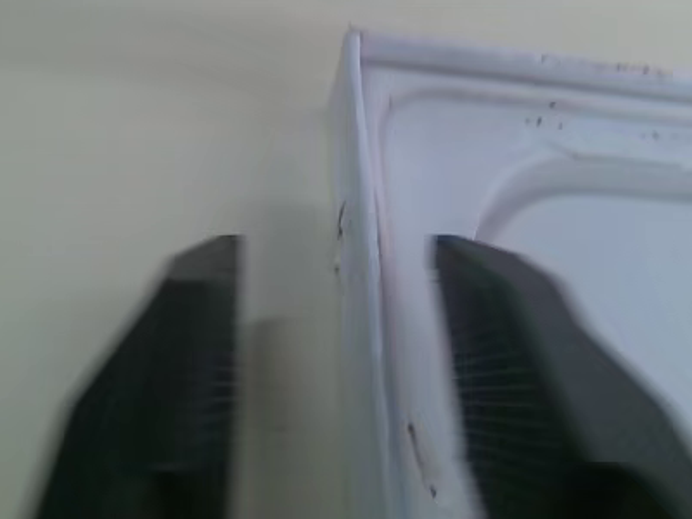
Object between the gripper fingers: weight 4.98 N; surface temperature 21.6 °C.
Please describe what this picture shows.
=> The picture shows two dark gripper fingers positioned on either side of the raised edge of a white, tray-like object with a rounded recess, resting on a plain, pale surface.
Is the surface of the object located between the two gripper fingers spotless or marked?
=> The surface is marked with several small dark spots and scuffs.
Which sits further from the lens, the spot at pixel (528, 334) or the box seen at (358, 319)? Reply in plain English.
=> Checking the box seen at (358, 319) against the spot at pixel (528, 334), the farther from the camera turns out to be the box seen at (358, 319).
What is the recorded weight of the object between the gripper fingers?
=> The recorded weight of the object is 4.98 N.
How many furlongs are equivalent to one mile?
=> One mile is equivalent to eight furlongs.
